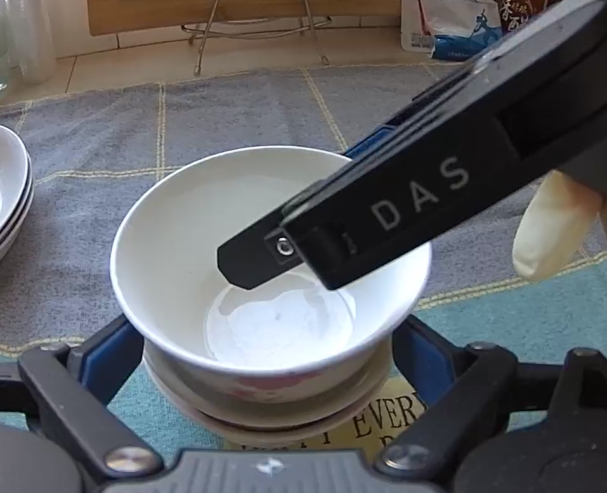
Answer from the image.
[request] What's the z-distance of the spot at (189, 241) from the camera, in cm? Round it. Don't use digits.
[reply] eighteen centimetres
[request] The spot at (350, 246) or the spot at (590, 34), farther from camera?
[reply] the spot at (350, 246)
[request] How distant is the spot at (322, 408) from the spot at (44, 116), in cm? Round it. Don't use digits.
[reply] forty-one centimetres
